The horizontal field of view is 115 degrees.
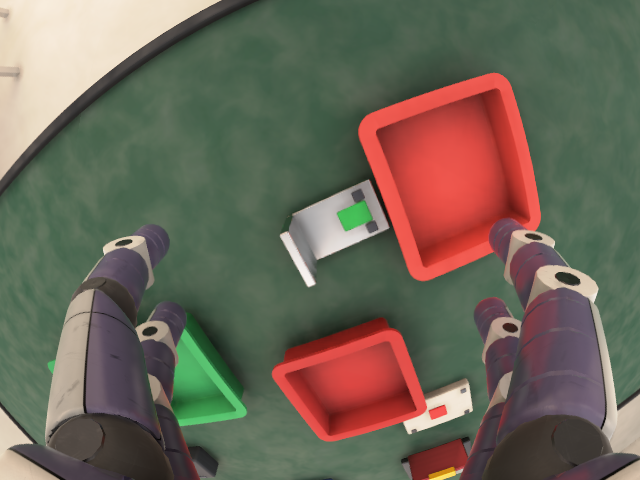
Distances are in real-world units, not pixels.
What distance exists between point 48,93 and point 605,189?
1731 millimetres

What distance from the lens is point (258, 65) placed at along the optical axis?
245 millimetres

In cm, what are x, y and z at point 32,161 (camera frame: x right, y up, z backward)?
(-35.0, 9.5, -26.8)

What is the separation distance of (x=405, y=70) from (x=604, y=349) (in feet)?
0.845

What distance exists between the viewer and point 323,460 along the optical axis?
0.431 metres

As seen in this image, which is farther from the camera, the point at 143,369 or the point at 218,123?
the point at 218,123

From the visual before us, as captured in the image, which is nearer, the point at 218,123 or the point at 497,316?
the point at 497,316

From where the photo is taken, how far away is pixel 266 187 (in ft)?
0.930

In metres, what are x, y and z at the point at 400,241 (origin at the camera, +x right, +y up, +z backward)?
(0.067, -0.001, -0.258)

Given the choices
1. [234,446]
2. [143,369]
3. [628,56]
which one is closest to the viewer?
[143,369]

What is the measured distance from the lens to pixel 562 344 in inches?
2.52

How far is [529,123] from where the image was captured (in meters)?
0.257

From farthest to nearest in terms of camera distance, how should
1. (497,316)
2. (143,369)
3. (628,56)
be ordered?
(628,56)
(497,316)
(143,369)

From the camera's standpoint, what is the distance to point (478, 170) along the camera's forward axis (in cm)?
27.2

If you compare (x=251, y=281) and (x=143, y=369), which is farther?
(x=251, y=281)

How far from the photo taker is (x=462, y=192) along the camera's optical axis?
280 millimetres

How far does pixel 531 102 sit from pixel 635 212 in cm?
24.6

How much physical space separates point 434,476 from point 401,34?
54.5 centimetres

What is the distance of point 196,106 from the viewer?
257mm

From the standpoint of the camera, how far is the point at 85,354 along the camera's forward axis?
0.210 ft

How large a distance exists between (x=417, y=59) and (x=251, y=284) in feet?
0.880

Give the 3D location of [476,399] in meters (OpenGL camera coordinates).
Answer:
(0.226, -0.231, -0.383)

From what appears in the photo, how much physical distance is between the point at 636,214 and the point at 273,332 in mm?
510
